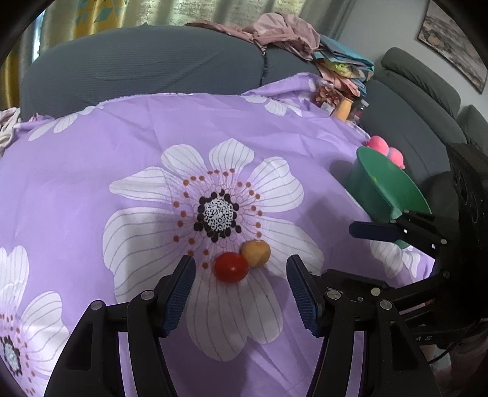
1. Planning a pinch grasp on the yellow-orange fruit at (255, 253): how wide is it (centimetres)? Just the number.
2.5
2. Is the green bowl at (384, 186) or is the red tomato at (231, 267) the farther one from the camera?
green bowl
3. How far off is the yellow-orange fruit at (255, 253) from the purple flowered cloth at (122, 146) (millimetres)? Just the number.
220
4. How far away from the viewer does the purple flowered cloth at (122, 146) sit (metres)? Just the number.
0.208
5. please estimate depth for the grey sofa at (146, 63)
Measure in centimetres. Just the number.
31.6
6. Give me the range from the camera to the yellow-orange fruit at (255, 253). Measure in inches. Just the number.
6.3
